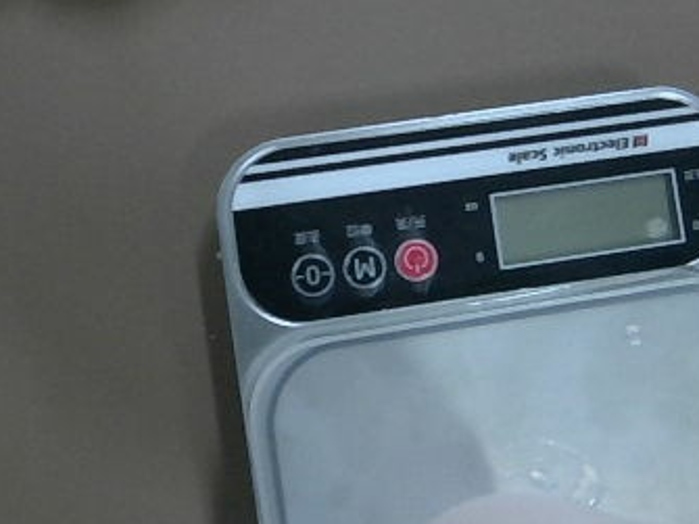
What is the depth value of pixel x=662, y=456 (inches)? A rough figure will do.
Around 10 inches
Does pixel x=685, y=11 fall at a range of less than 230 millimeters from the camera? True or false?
False
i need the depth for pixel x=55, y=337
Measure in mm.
Around 278 millimeters
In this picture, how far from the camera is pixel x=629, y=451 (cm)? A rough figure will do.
Around 26 centimeters
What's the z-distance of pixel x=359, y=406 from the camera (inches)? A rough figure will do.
Around 10 inches
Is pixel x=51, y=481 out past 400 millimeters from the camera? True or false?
False
